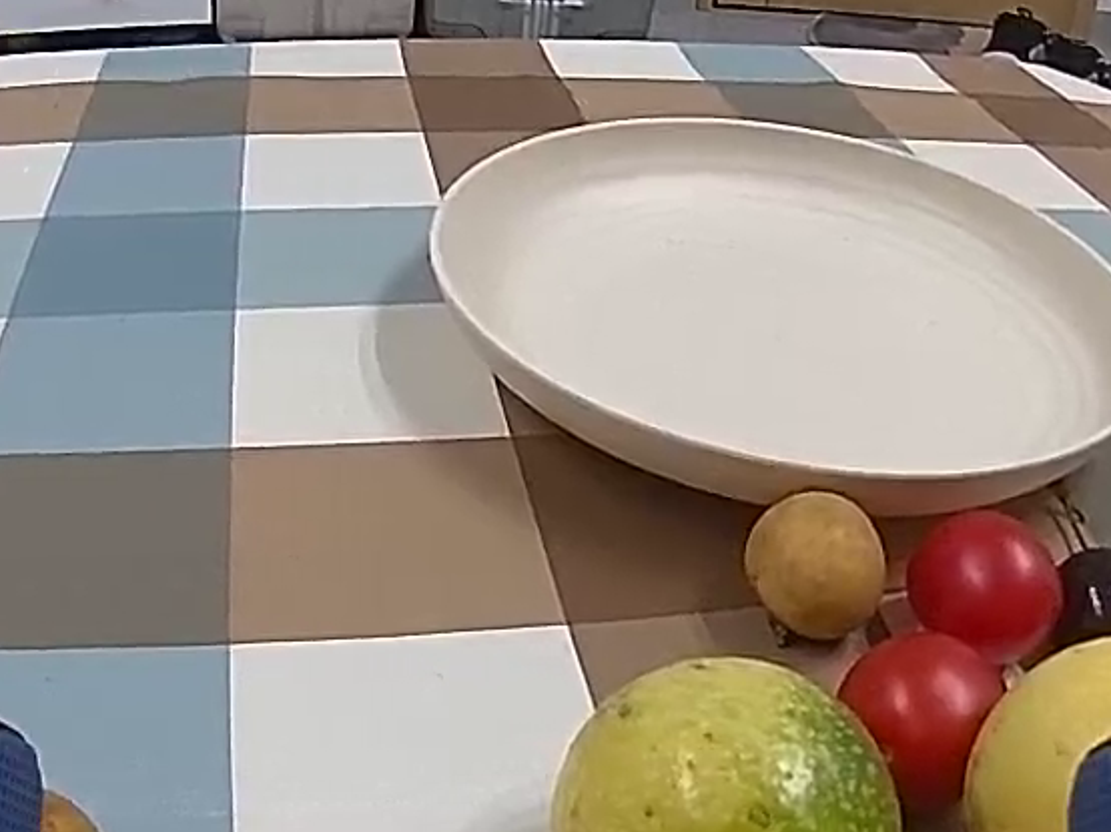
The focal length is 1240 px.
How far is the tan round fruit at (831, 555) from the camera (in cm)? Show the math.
Actual size ≈ 3.0 cm
Edge pixels: (763, 601), (873, 528)
Apparent size = √((873 - 763)² + (601 - 528)²) = 132 px
Depth = focal length × actual size / apparent size = 1240 × 3.0 / 132 = 28.2 cm
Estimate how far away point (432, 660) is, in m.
0.266
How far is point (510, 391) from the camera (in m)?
0.329
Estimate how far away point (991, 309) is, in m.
0.409
